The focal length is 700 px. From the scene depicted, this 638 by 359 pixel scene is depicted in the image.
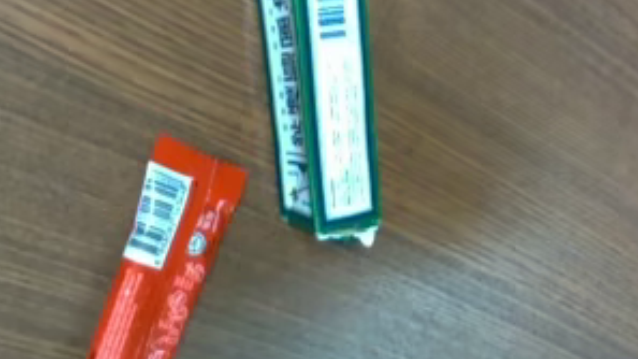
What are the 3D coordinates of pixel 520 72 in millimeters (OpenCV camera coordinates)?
(82, -44, 308)

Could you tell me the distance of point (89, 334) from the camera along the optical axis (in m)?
0.225

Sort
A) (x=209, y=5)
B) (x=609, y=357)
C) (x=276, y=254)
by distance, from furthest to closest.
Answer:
(x=609, y=357), (x=276, y=254), (x=209, y=5)

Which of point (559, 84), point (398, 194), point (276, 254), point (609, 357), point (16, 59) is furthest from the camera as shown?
point (609, 357)

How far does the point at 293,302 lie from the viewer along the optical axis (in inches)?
10.42

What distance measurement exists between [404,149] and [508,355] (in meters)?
0.112

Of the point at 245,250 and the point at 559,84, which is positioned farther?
the point at 559,84

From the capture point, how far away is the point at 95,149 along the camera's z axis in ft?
0.723

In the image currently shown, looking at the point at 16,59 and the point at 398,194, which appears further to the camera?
the point at 398,194

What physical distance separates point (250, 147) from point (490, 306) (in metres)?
0.136

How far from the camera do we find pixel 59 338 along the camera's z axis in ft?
0.722

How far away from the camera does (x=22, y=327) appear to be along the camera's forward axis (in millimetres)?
214

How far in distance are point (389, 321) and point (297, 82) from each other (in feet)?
0.367

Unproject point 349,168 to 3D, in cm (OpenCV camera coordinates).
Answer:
(0.9, -0.3, 23.2)

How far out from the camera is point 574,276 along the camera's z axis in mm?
339

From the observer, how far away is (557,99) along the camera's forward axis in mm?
320

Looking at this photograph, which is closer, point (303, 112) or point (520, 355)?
point (303, 112)

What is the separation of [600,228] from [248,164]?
182mm

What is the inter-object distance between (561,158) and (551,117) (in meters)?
0.020

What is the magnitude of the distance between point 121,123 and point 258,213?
0.198 ft

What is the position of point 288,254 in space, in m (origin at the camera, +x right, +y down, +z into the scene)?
(-0.012, 0.028, 0.261)

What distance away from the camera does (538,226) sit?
0.324 meters

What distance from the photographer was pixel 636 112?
1.135ft
